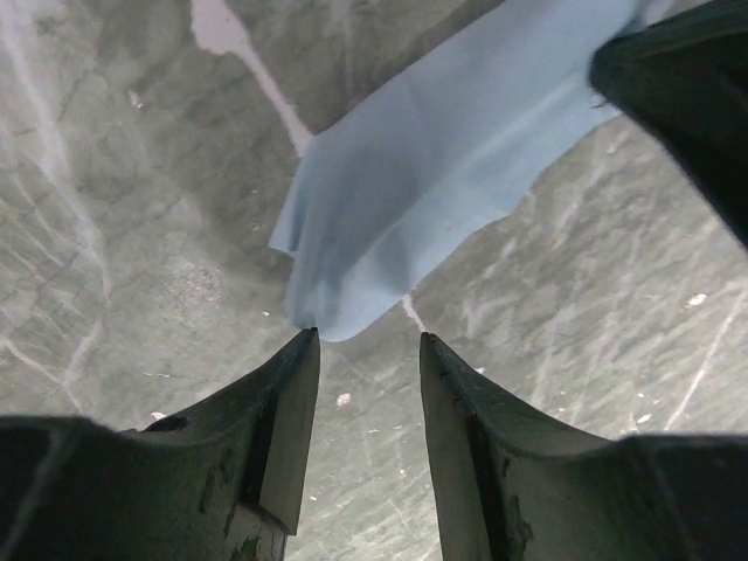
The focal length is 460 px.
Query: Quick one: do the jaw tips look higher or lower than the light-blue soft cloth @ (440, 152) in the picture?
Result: lower
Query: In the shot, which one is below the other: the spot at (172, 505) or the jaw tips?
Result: the spot at (172, 505)
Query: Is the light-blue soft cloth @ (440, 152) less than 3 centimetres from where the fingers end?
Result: no
